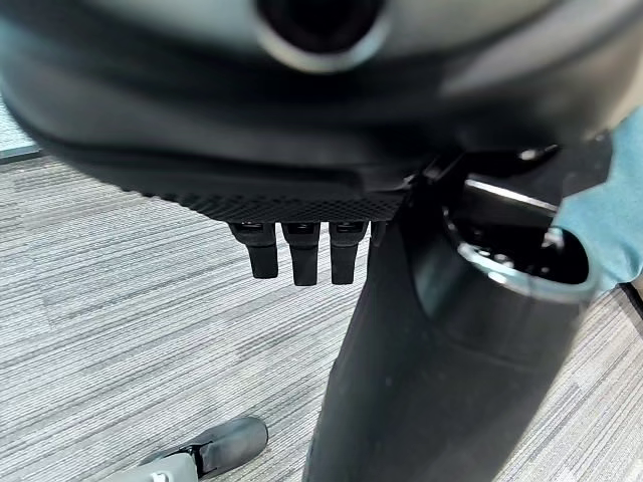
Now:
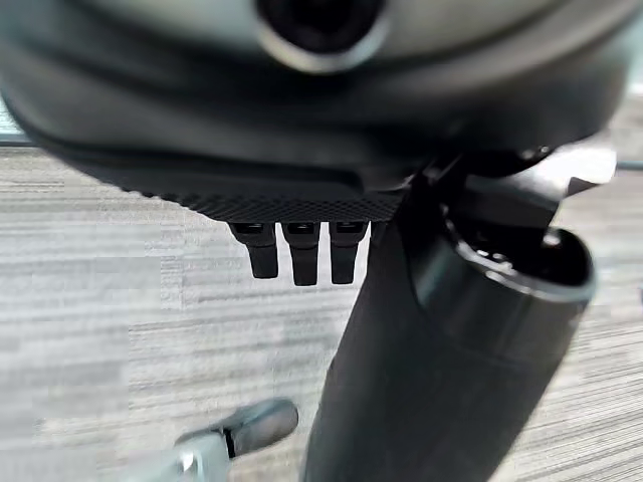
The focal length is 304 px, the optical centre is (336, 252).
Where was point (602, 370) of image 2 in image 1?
hidden
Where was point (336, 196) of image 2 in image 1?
on the gripper
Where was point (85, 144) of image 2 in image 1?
on the gripper
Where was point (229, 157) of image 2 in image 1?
on the gripper
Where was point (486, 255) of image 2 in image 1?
on the gripper
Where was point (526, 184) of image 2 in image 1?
moved
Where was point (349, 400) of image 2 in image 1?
on the gripper
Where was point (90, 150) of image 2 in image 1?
on the gripper
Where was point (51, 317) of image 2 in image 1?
out of view
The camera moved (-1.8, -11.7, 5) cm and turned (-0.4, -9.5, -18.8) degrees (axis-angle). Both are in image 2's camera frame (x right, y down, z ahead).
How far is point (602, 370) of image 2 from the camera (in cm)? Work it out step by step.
In image 1: hidden, so can't triangulate
Depth ≈ 71.4 cm
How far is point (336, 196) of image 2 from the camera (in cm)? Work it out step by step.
In image 1: it moves with the camera, so can't triangulate
Depth ≈ 7.4 cm
